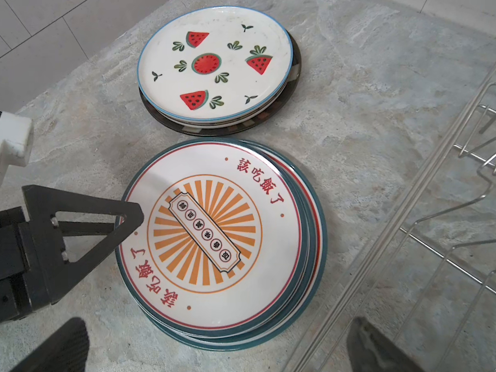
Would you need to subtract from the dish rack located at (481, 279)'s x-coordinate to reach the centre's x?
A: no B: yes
B
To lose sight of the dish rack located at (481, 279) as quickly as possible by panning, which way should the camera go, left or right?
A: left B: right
A
